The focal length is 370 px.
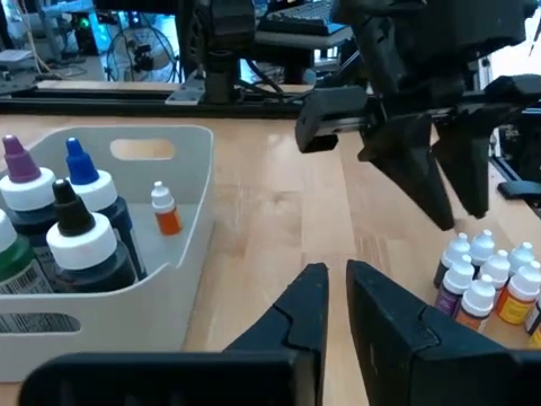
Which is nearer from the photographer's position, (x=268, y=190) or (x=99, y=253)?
(x=99, y=253)

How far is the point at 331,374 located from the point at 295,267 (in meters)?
0.093

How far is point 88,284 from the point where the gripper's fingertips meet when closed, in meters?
0.129

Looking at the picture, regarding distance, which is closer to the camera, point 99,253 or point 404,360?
point 404,360

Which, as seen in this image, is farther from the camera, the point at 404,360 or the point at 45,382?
the point at 404,360

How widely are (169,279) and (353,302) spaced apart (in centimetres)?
12.5

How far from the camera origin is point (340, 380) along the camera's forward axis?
21.0 cm

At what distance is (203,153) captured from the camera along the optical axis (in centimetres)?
32.6

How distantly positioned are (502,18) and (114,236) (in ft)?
0.776

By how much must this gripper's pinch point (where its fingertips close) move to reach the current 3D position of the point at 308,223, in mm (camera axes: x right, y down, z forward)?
(17, -1, 230)

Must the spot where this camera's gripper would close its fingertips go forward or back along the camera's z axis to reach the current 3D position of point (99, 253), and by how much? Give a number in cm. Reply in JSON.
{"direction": "forward", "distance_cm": 7.1}

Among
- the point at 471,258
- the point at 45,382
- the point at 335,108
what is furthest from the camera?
the point at 471,258

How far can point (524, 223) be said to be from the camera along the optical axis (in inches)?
12.81

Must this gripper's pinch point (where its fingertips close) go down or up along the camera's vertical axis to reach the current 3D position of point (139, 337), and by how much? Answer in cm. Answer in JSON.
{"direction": "down", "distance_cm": 4.9}

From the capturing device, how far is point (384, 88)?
0.807 feet

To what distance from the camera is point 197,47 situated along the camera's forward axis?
516 mm

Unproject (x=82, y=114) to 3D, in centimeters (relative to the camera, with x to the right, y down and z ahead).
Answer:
(-28.2, -13.4, 57.4)

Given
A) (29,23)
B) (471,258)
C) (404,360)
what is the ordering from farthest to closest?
1. (29,23)
2. (471,258)
3. (404,360)

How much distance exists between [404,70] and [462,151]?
2.75 inches

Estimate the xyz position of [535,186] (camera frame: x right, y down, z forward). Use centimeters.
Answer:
(28.1, -1.7, 36.3)

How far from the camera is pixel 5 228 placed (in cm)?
19.0

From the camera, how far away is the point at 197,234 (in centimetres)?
25.7

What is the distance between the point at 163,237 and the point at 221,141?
200mm

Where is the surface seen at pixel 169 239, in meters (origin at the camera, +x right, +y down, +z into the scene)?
(-0.086, 0.032, 0.323)

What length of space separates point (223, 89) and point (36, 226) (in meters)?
0.391

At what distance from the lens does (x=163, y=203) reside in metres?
0.313

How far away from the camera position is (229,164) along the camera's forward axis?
43.8cm
